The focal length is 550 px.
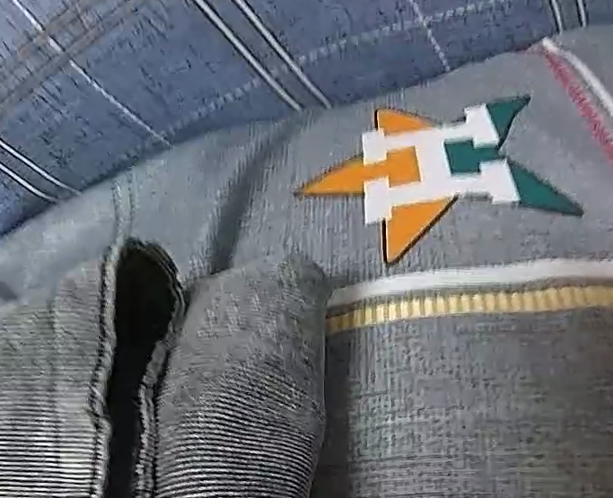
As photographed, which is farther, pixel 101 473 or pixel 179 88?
pixel 179 88

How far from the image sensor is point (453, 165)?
8.81 inches

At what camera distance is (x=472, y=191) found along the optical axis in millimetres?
210

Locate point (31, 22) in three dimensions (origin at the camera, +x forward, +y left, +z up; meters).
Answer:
(0.272, 0.144, 0.140)

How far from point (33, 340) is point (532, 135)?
20.4cm

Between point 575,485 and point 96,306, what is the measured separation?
14.1 centimetres

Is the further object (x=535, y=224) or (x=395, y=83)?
(x=395, y=83)

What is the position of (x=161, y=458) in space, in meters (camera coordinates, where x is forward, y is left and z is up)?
(0.128, 0.036, -0.052)

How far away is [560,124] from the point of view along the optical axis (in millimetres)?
217

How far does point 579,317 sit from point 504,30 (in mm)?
195

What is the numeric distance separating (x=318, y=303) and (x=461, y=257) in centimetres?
5.6

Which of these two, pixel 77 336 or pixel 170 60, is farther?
pixel 170 60

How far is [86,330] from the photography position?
141 mm

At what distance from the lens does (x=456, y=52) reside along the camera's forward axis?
0.297m

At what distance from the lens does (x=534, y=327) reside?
163mm

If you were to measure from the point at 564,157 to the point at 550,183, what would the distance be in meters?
0.016

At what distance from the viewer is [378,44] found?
0.971 feet

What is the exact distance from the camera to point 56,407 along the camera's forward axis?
0.133 metres

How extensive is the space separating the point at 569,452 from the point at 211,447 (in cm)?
9.8

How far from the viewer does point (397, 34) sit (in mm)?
292

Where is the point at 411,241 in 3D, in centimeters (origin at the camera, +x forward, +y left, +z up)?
(20.4, -3.9, 0.4)

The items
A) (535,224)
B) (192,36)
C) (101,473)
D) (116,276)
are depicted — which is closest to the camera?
(101,473)

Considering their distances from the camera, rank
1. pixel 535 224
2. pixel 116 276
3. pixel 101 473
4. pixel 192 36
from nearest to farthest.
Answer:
1. pixel 101 473
2. pixel 116 276
3. pixel 535 224
4. pixel 192 36
